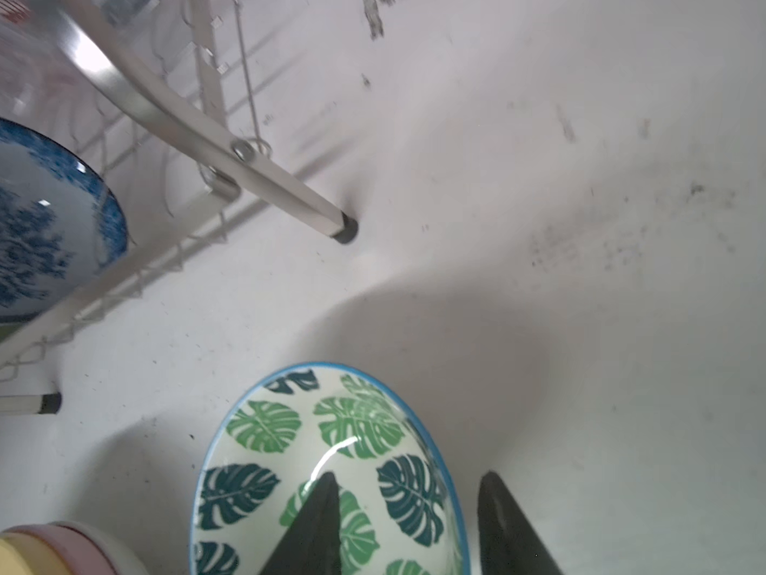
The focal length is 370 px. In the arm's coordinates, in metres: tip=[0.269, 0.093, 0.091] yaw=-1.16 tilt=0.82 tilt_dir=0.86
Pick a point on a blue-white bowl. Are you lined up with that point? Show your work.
Blue-white bowl: pixel (8, 224)
Spot straight below the gripper: (441, 468)
Error right in the picture ≈ -0.276 m
Error up in the picture ≈ 0.117 m
Picture right, in the arm's axes = (cos(yaw), sin(yaw)) = (cos(-1.16), sin(-1.16)) = (0.399, -0.917)
Picture up, in the arm's axes = (-sin(yaw), cos(yaw)) = (0.917, 0.399)
Move = error right · picture right + error up · picture up = -0.276 · (0.399, -0.917) + 0.117 · (0.917, 0.399) = (-0.003, 0.300) m
New position = tip + move = (0.269, 0.093) + (-0.003, 0.300) = (0.266, 0.393) m
Length of the move = √((-0.003)² + 0.300²) = 0.300 m
Lined up (within 0.02 m)? 0.300 ≥ 0.02, so no
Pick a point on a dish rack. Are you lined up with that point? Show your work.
Dish rack: pixel (146, 112)
Spot straight below the gripper: (441, 468)
Error right in the picture ≈ -0.076 m
Error up in the picture ≈ 0.106 m
Picture right, in the arm's axes = (cos(yaw), sin(yaw)) = (cos(-1.16), sin(-1.16)) = (0.399, -0.917)
Picture up, in the arm's axes = (-sin(yaw), cos(yaw)) = (0.917, 0.399)
Move = error right · picture right + error up · picture up = -0.076 · (0.399, -0.917) + 0.106 · (0.917, 0.399) = (0.067, 0.112) m
New position = tip + move = (0.269, 0.093) + (0.067, 0.112) = (0.336, 0.205) m
Length of the move = √(0.067² + 0.112²) = 0.131 m
Lined up (within 0.02 m)? 0.131 ≥ 0.02, so no
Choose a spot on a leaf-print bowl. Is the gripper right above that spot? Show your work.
Leaf-print bowl: pixel (319, 418)
Spot straight below the gripper: (441, 468)
Error right in the picture ≈ -0.072 m
Error up in the picture ≈ 0.011 m
Picture right, in the arm's axes = (cos(yaw), sin(yaw)) = (cos(-1.16), sin(-1.16)) = (0.399, -0.917)
Picture up, in the arm's axes = (-sin(yaw), cos(yaw)) = (0.917, 0.399)
Move = error right · picture right + error up · picture up = -0.072 · (0.399, -0.917) + 0.011 · (0.917, 0.399) = (-0.019, 0.070) m
New position = tip + move = (0.269, 0.093) + (-0.019, 0.070) = (0.250, 0.163) m
Length of the move = √((-0.019)² + 0.070²) = 0.073 m
Lined up (within 0.02 m)? 0.073 ≥ 0.02, so no
